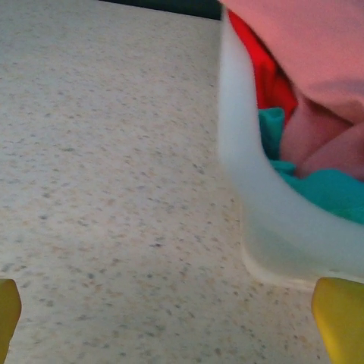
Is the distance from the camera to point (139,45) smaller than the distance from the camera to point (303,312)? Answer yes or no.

No

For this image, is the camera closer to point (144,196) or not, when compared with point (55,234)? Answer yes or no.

No

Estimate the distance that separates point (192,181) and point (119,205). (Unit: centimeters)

Somewhere around 5.5 centimetres.

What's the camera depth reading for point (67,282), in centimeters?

It's about 15.8 centimetres away.

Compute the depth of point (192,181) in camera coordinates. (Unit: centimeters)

Estimated at 21.6 centimetres.

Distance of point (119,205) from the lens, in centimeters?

19.5 centimetres or so.

